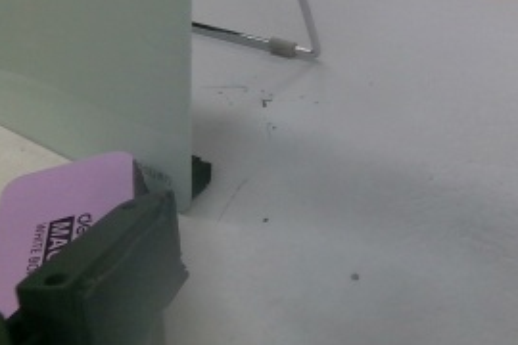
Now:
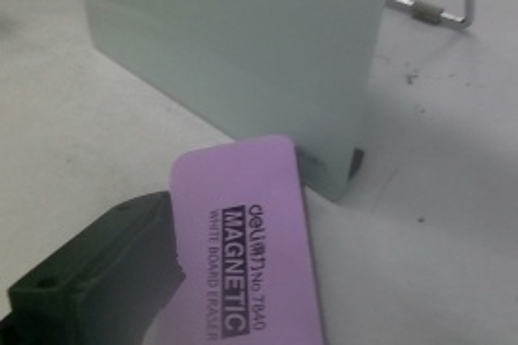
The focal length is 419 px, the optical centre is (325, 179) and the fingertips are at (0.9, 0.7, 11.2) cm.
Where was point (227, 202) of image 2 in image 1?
[56, 215]
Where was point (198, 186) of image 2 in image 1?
[28, 205]
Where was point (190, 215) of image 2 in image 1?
[16, 231]
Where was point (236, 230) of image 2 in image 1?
[62, 239]
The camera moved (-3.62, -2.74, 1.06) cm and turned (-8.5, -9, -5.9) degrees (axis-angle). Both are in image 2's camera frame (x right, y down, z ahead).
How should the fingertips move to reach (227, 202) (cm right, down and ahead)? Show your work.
In image 1: (56, 215)
Lens distortion: small
Corrected for the turn = (56, 215) rotated by (8.5, 9, 5.9) degrees = (141, 130)
Shift in x = 141 − 227 = -86 px
Pixels from centre = 141 − 325 = -184 px
Depth = (focal length × move right − pixels from centre × move ahead) ÷ shift = (419 × (-3.62) − (-184) × 1.06) ÷ (-86) = (-1516.78 − (-195.04)) ÷ (-86) = -1321.74 ÷ (-86) = 15.4 cm
Right of the camera = (x − centre x) × depth ÷ focal length = (227 − 325) × 15.4 ÷ 419 = -3.6 cm
Down from the camera = (y − centre y) × depth ÷ focal length = (202 − 179) × 15.4 ÷ 419 = 0.8 cm
Offset = (right, down, depth) − fingertips = (-3.6, 0.8, 15.4) − (0.9, 0.7, 11.2) = (-4.5, 0.1, 4.2) cm
Between the fingers? no
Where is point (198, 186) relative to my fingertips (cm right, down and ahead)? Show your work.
In image 1: (28, 205)
Lens distortion: small
Corrected for the turn = (28, 205) rotated by (8.5, 9, 5.9) degrees = (118, 118)
Shift in x = 118 − 198 = -80 px
Pixels from centre = 118 − 325 = -207 px
Depth = (focal length × move right − pixels from centre × move ahead) ÷ shift = (419 × (-3.62) − (-207) × 1.06) ÷ (-80) = (-1516.78 − (-219.42)) ÷ (-80) = -1297.36 ÷ (-80) = 16.2 cm
Right of the camera = (x − centre x) × depth ÷ focal length = (198 − 325) × 16.2 ÷ 419 = -4.9 cm
Down from the camera = (y − centre y) × depth ÷ focal length = (186 − 179) × 16.2 ÷ 419 = 0.3 cm
Offset = (right, down, depth) − fingertips = (-4.9, 0.3, 16.2) − (0.9, 0.7, 11.2) = (-5.8, -0.4, 5.0) cm
Between the fingers? no
